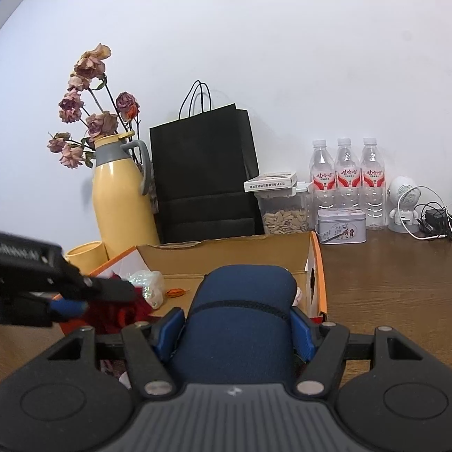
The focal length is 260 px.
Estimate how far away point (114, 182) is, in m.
0.51
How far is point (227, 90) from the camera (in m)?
0.59
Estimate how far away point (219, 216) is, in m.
0.60
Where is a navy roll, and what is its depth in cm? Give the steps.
Location: (245, 313)
Opposite edges: (185, 323), (291, 325)
Span in the image = √((291 − 185)² + (325 − 323)²) = 106 px
True span ≈ 4.9 cm
Distance from the camera = focal length × true span ÷ span in the image = 260 × 4.9 ÷ 106 = 12.0 cm
